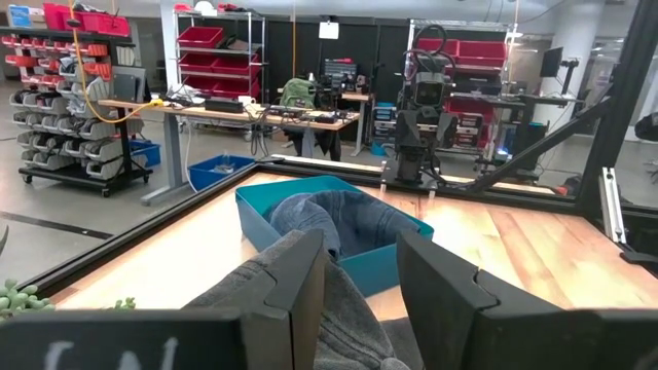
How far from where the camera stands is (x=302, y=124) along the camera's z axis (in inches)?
91.60

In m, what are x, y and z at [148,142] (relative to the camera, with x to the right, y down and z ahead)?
(-1.994, -0.499, 3.599)

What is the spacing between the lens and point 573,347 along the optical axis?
0.124 ft

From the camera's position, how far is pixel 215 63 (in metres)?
5.423

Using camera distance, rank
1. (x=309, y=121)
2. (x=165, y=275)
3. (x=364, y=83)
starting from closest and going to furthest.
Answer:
(x=165, y=275)
(x=309, y=121)
(x=364, y=83)

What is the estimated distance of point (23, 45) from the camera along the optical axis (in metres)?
2.935

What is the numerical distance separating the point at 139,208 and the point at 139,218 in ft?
0.773

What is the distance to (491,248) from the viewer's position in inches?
21.79

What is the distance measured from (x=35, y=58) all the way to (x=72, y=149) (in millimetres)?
862

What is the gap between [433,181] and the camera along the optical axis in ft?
2.563

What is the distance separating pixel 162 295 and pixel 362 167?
2.091 ft

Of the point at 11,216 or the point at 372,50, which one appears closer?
the point at 11,216

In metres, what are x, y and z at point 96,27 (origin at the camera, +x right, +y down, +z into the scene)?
(-1.981, -1.354, 2.766)

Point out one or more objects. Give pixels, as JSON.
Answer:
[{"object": "dark grey hat", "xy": [354, 293]}]

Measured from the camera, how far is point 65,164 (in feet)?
10.744

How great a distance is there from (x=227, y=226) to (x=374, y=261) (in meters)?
0.283

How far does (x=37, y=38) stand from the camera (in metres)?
2.910

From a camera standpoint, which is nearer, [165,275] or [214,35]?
[165,275]
